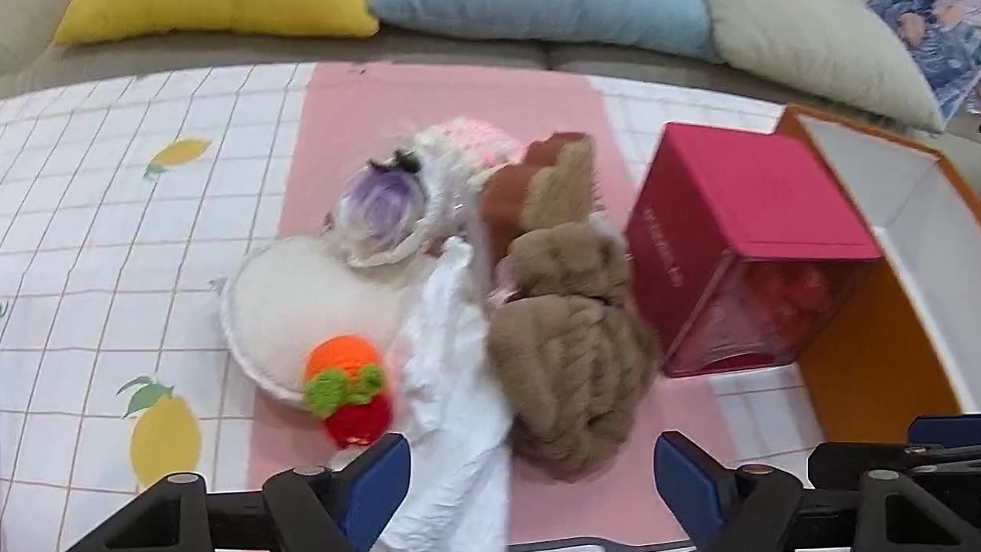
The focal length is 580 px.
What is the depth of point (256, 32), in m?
0.555
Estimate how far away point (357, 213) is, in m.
0.308
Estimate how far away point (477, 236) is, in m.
0.355
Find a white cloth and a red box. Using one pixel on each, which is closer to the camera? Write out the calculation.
White cloth: pixel (444, 542), depth ≈ 24.9 cm
Red box: pixel (750, 246), depth ≈ 29.1 cm
Comparison: 24.9 < 29.1
Closer: white cloth
